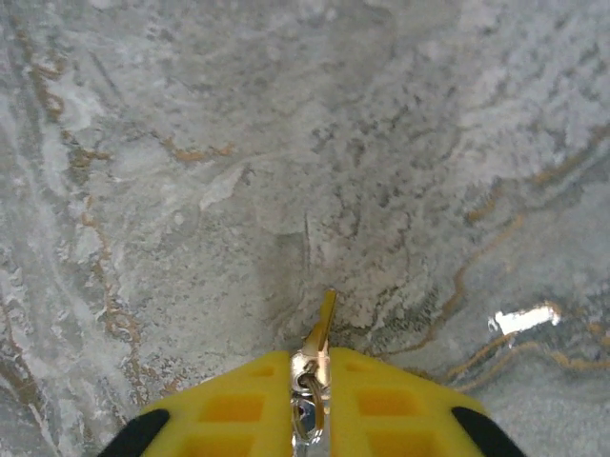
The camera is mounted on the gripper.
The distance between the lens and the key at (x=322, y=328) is 9.3 cm.
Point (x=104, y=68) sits 8.5 cm from the camera.
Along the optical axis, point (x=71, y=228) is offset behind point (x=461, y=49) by 2.8 cm.
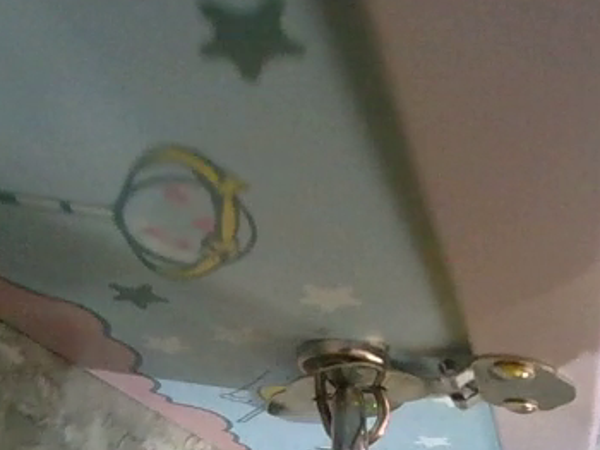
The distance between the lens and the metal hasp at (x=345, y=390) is 8.2 cm.
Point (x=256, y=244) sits 6.1 cm from the camera.
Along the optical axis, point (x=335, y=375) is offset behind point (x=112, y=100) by 3.6 cm.
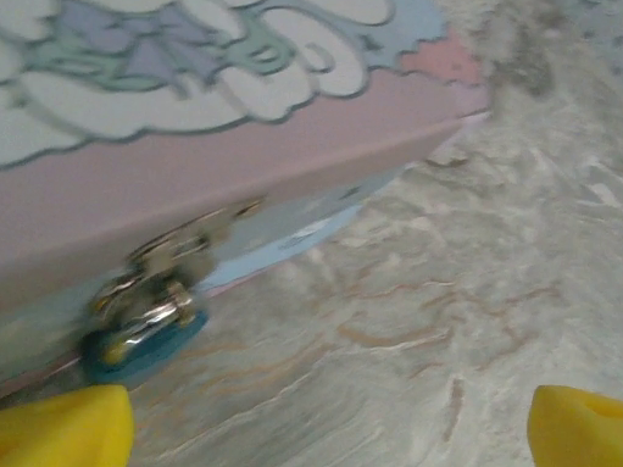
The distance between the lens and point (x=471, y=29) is 33.3 cm.
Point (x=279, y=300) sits 14.6 cm from the camera.
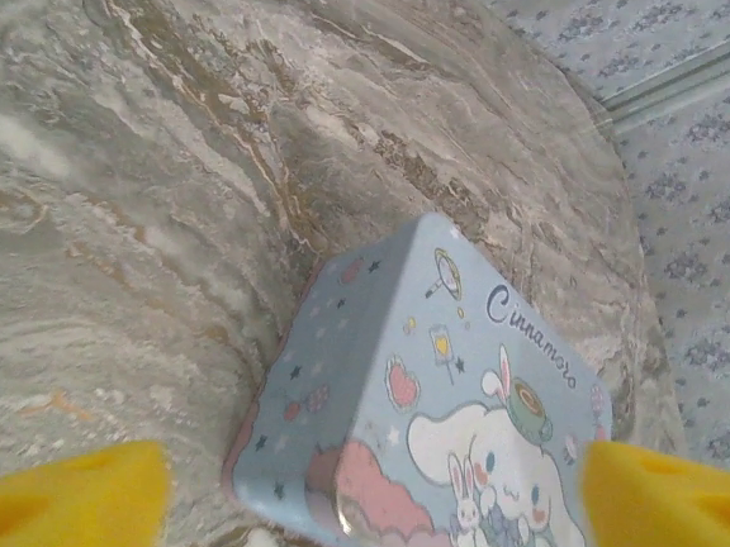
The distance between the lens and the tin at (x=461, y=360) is 19.6 cm.
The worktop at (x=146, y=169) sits 20.6 cm from the camera.
